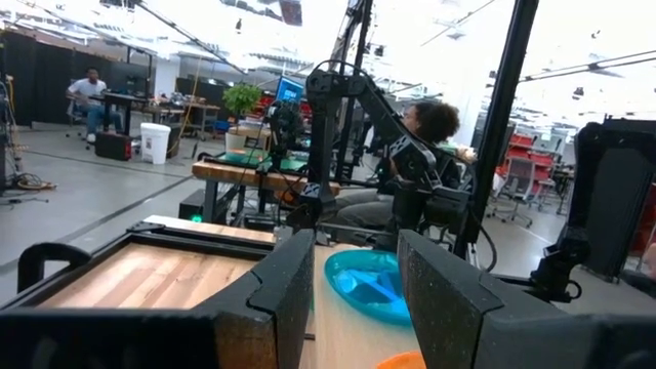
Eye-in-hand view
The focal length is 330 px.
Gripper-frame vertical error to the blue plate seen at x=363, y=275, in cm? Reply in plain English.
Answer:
In the gripper frame, the vertical correction needed to align with the blue plate seen at x=363, y=275 is 18 cm down.
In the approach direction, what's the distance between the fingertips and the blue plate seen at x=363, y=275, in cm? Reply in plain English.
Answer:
Along the tool axis, the blue plate seen at x=363, y=275 sits beyond the tool tip by 24 cm.
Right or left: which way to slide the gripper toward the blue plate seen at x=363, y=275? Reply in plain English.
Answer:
To center on the blue plate seen at x=363, y=275, the arm must translate right.
